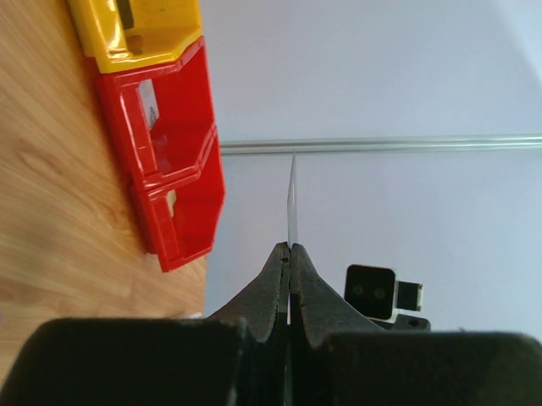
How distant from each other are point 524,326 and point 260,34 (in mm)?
794

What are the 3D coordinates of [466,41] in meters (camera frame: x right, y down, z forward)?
(0.355, -0.295, 0.643)

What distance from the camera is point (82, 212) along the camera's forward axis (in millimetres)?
334

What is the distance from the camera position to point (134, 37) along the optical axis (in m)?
0.399

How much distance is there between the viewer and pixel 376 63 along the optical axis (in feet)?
2.276

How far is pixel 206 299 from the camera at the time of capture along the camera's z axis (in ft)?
2.657

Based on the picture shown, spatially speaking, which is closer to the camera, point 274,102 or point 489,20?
point 489,20

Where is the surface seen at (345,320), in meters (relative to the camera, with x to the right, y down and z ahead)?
(0.016, 0.025, 0.076)

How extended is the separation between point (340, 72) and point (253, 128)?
258 mm

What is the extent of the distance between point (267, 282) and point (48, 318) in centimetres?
25.8

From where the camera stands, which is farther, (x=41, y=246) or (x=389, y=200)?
(x=389, y=200)

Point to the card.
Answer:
[292, 203]

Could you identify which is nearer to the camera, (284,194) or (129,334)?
(129,334)

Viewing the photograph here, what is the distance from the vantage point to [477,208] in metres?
0.857

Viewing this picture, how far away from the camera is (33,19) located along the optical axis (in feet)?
0.912

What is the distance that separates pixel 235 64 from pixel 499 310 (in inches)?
29.56

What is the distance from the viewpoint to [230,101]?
2.603 feet

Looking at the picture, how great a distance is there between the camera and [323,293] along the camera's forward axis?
0.303 feet
